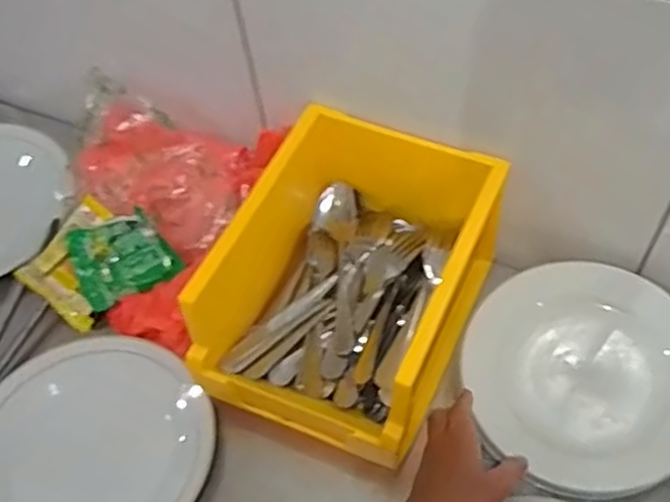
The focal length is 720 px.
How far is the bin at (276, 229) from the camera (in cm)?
66.0
